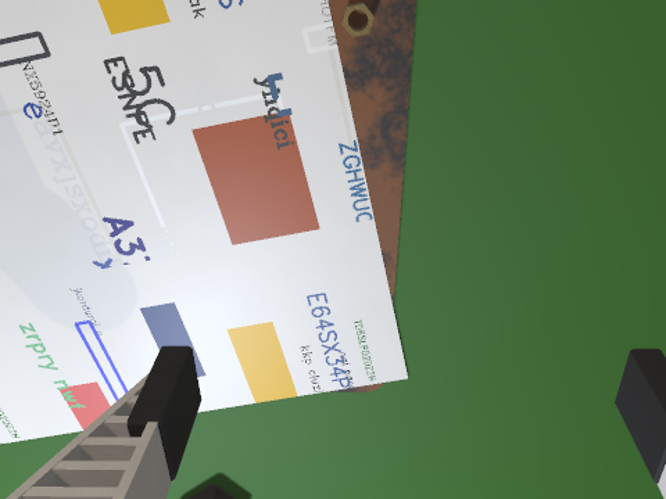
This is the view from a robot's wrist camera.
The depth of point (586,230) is 24 centimetres.
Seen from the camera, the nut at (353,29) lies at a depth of 20 centimetres.
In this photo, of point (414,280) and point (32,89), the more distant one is point (414,280).
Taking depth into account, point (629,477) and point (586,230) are 16 centimetres apart.
